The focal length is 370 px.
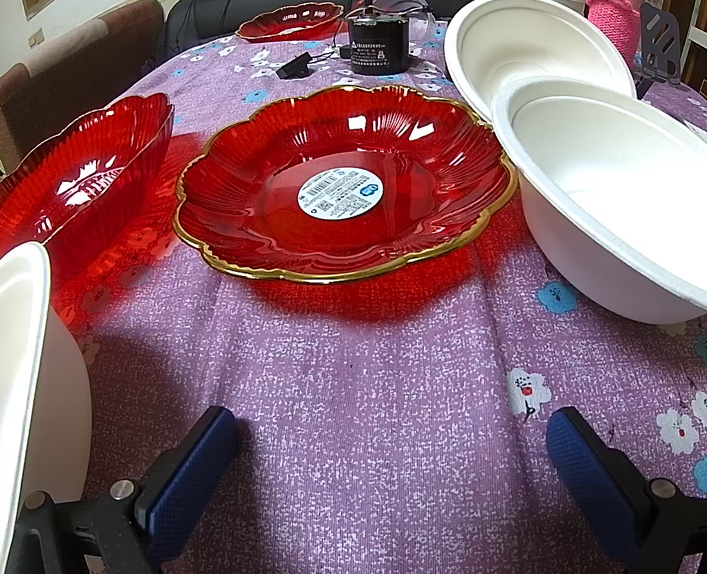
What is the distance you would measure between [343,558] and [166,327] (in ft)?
0.367

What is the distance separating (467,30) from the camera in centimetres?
18.4

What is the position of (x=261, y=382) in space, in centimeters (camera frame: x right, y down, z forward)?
(-3.2, 3.3, 12.2)

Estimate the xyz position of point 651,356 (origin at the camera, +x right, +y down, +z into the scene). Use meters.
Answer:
(0.119, 0.027, 0.110)

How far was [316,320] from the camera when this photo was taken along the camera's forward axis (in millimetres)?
136

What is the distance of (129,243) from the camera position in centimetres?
18.0

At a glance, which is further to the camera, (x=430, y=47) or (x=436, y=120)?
(x=430, y=47)

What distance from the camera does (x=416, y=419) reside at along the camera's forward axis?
0.358ft

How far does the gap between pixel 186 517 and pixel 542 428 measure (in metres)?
0.109

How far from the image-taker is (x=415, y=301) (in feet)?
0.451

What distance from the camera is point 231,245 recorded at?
14.4 centimetres

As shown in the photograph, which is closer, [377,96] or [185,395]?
[185,395]

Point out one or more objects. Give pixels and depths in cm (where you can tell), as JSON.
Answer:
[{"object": "red fluted bowl", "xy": [67, 187]}, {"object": "gold-rimmed red plate", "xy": [344, 187], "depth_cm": 18.4}]

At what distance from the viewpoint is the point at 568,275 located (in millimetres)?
123

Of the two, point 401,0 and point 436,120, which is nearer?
point 436,120

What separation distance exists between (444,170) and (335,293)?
9.1 centimetres

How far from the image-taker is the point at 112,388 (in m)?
0.124

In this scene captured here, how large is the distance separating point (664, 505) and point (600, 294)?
0.085 meters
